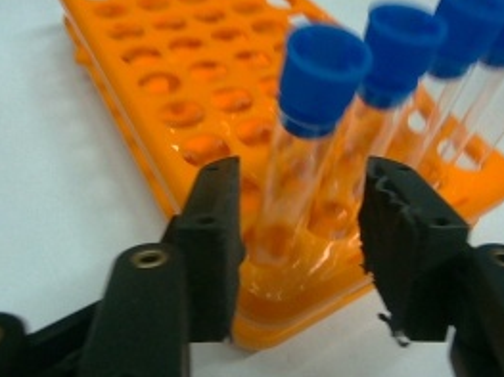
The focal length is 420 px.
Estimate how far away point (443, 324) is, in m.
0.079
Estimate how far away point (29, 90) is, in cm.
23.8
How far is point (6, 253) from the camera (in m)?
0.171
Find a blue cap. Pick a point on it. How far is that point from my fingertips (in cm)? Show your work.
Where the fingertips would meet: pixel (299, 206), depth ≈ 11.4 cm
Blue cap: pixel (328, 62), depth ≈ 8.3 cm
Ahead = object depth - fingertip depth = 8.3 - 11.4 = -3.1 cm
Right of the fingertips ≈ 0.3 cm
Down from the fingertips ≈ -3.1 cm
Distance = √(ahead² + right² + down²) = √((-3.1)² + 0.3² + (-3.1)²) = 4.4 cm
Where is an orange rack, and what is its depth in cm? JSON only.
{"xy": [184, 16], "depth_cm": 21.7}
